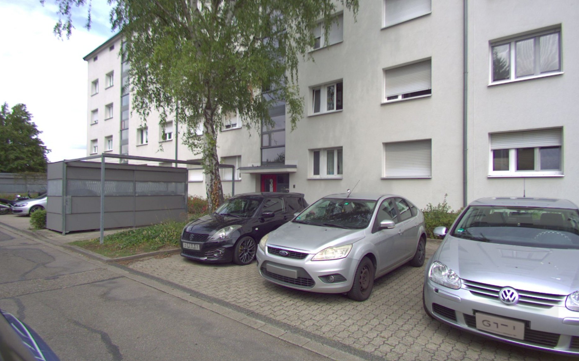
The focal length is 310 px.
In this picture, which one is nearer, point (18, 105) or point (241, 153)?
point (241, 153)

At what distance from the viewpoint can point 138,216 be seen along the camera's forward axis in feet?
37.6

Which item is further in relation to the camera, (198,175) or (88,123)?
(88,123)

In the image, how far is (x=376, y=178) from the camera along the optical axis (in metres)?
12.0

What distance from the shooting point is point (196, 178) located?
766 inches

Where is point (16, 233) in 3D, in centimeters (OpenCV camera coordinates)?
(-955, 179, 1070)

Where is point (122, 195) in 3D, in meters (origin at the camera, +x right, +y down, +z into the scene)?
(-5.99, 0.52, 11.08)

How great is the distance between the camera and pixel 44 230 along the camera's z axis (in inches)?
420

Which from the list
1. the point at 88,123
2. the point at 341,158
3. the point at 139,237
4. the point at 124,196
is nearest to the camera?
the point at 139,237

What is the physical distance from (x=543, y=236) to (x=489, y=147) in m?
6.17

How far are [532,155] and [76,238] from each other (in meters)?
13.8

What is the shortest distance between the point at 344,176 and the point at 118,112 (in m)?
22.1

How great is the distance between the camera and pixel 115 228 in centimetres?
1083

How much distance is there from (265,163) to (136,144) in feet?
44.0

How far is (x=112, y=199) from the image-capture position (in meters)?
10.8

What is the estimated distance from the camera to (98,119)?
2884cm

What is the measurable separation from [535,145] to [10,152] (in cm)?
3169

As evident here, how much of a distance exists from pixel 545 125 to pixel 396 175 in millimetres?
4438

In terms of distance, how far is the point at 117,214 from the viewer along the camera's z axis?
10.9 metres

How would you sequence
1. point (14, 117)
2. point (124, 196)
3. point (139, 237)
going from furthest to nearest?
point (14, 117), point (124, 196), point (139, 237)

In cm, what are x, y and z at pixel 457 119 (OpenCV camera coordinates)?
(544, -192, 1034)

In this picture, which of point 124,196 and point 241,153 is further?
point 241,153

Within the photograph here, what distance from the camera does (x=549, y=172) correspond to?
9150 millimetres
